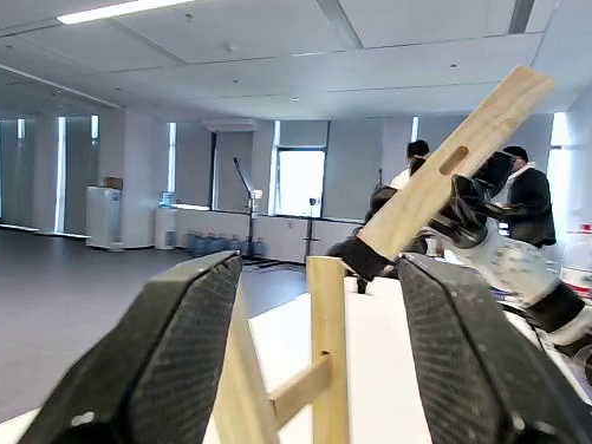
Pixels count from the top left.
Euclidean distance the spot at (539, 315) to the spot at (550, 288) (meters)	0.033
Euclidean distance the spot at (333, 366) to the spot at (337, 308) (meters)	0.052
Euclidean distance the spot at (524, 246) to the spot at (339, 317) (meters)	0.248
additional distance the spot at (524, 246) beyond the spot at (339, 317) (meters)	0.078
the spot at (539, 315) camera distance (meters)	0.380
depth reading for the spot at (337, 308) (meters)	0.321
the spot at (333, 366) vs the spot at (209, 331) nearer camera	spot at (209, 331)
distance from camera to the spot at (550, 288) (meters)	0.377
